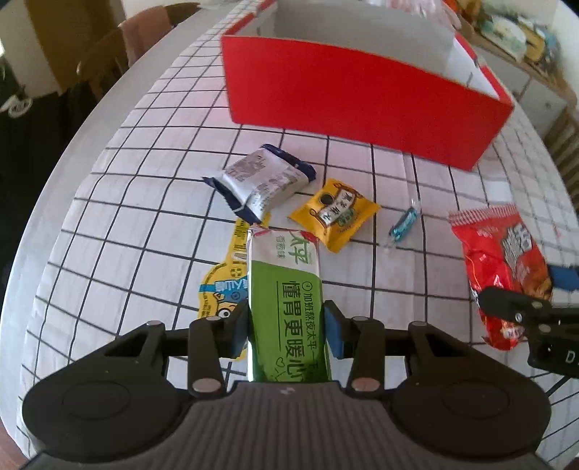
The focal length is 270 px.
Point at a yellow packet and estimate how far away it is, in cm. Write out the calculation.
Position in the image: (336, 211)
Edges: (315, 193), (355, 231)
Apparent size = √((355 - 315)² + (231 - 193)²) = 55 px
Actual size ≈ 4.1 cm
Distance from the camera = focal length × actual size / apparent size = 270 × 4.1 / 55 = 20.1 cm
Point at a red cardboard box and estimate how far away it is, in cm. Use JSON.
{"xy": [356, 71], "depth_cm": 18.2}
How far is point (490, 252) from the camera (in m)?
0.132
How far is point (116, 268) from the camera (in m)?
0.197
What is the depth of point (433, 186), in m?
0.240
